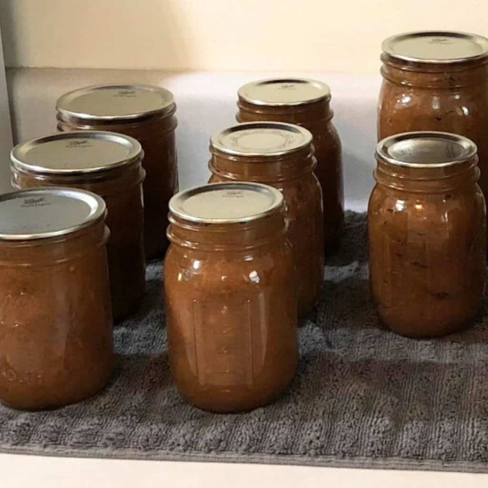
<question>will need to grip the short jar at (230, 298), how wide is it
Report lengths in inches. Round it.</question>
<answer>approximately 3 inches</answer>
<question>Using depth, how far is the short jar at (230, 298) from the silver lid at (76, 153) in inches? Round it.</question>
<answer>approximately 7 inches</answer>
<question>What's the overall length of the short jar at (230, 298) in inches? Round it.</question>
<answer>approximately 5 inches</answer>
